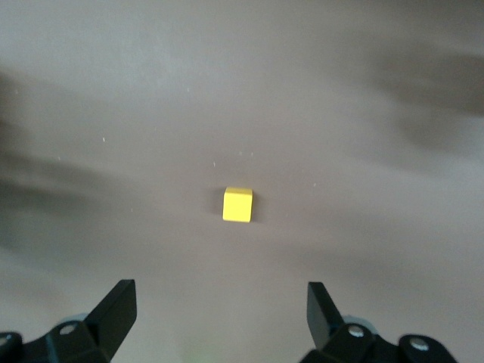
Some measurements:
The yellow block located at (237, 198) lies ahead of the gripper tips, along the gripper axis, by 35.8 centimeters.
